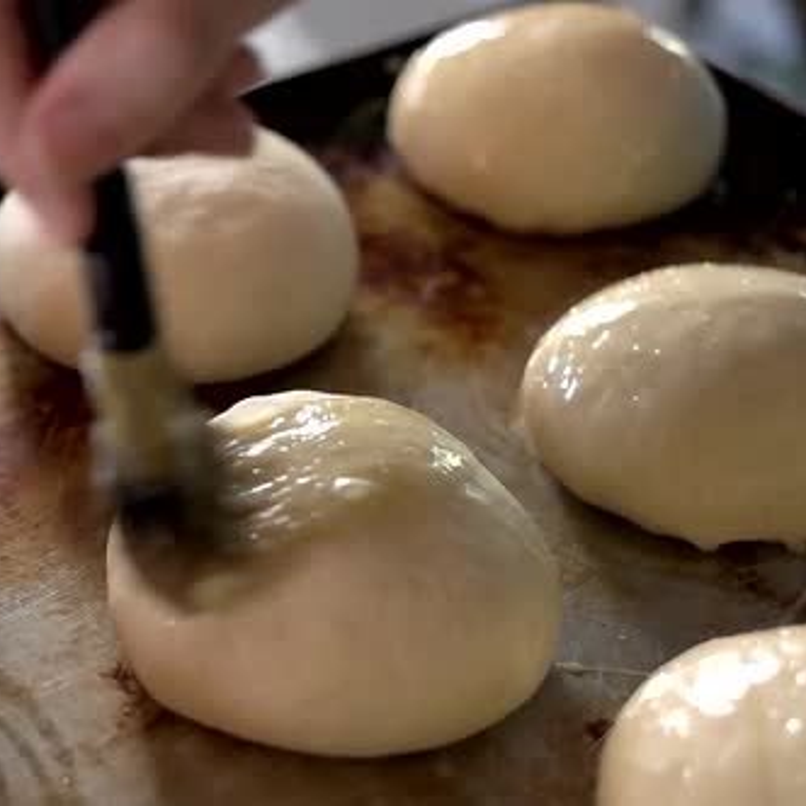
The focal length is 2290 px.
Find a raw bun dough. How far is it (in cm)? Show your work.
Position in the image: (350, 586)
Edges: (112, 615), (554, 562)
Span in pixels = √((554 − 112)² + (615 − 562)²) = 445 px
Real span ≈ 8.8 cm
Depth = focal length × real span ÷ span in pixels = 2290 × 8.8 ÷ 445 = 45.3 cm
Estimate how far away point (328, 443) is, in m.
0.472
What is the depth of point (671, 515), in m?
0.504
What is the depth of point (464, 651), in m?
0.449
